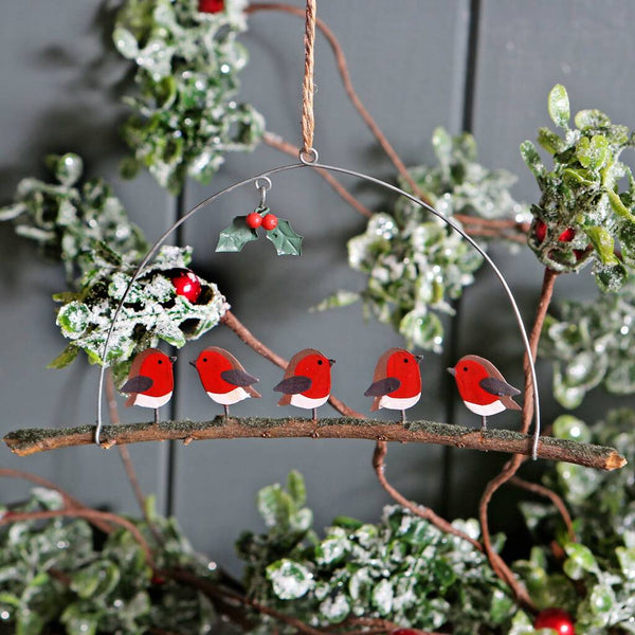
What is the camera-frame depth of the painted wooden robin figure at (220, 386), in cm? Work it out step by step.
Edges: (202, 350), (245, 400)
True size across the view ~ 2.5 cm
Size in the image = sqrt((245 - 202)**2 + (400 - 350)**2) = 66 px
Focal length ~ 2290 px
Depth = focal length * true size / size in the image = 2290 * 2.5 / 66 = 86.7 cm
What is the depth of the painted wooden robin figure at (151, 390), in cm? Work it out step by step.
Edges: (161, 349), (129, 406)
True size across the view ~ 2.4 cm
Size in the image = sqrt((161 - 129)**2 + (406 - 349)**2) = 65 px
Depth = focal length * true size / size in the image = 2290 * 2.4 / 65 = 84.6 cm
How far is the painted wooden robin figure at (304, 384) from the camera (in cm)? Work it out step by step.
Edges: (315, 349), (283, 406)
True size across the view ~ 2.4 cm
Size in the image = sqrt((315 - 283)**2 + (406 - 349)**2) = 65 px
Depth = focal length * true size / size in the image = 2290 * 2.4 / 65 = 84.6 cm
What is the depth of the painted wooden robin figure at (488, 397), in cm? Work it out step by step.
Edges: (462, 357), (502, 412)
True size across the view ~ 2.5 cm
Size in the image = sqrt((502 - 462)**2 + (412 - 357)**2) = 68 px
Depth = focal length * true size / size in the image = 2290 * 2.5 / 68 = 84.2 cm
